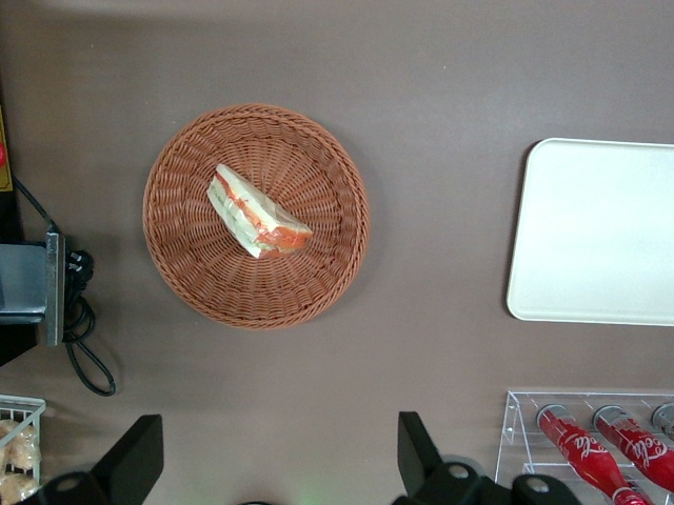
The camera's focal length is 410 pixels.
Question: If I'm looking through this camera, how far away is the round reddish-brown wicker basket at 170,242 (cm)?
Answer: 55.4cm.

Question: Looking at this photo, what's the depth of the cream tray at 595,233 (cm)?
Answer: 59.6cm.

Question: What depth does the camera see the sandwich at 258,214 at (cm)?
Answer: 47.5cm.

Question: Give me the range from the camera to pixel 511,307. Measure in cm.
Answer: 61.7cm.

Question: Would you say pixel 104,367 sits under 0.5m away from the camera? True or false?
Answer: False.

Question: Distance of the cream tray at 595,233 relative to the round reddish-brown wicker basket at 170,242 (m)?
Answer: 0.608m.

